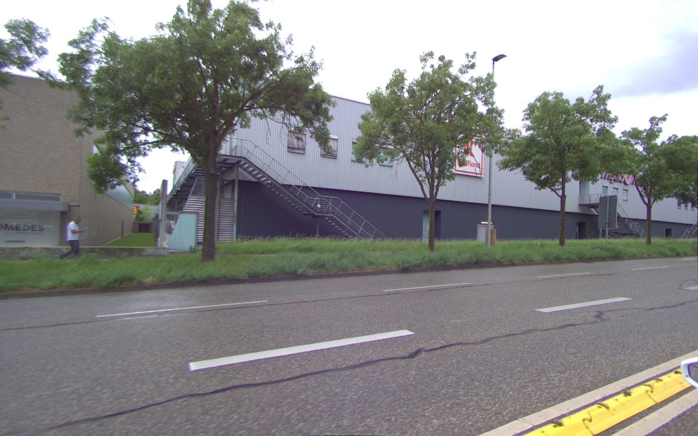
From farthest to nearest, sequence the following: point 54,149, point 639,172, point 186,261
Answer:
point 639,172 > point 54,149 > point 186,261

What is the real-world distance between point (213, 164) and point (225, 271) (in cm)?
379

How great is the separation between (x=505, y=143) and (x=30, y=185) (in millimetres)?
26045

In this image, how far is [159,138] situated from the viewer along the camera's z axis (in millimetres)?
15062

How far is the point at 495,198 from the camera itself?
3681 centimetres

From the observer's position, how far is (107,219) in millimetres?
38695

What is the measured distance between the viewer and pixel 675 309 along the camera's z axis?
653 cm

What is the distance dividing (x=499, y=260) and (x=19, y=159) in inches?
1059

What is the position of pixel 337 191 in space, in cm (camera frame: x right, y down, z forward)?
(-107, -221, 2816)

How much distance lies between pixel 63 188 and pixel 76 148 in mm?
2549

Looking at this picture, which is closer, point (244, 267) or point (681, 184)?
point (244, 267)

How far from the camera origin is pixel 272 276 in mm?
10988

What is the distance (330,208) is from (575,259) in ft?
53.8

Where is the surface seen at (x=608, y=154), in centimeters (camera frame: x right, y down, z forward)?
(1459, -360, 2035)

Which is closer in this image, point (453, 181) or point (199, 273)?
point (199, 273)

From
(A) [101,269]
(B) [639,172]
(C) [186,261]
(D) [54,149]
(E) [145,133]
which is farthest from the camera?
(B) [639,172]

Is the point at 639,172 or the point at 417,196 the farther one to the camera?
the point at 417,196

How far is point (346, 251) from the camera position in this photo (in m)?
13.7

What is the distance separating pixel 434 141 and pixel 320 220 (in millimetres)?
13199

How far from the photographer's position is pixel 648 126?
2576 centimetres

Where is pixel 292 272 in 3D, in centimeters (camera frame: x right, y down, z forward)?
(-189, 159, 1144)

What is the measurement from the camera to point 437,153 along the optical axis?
17.6 m

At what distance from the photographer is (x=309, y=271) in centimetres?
1149
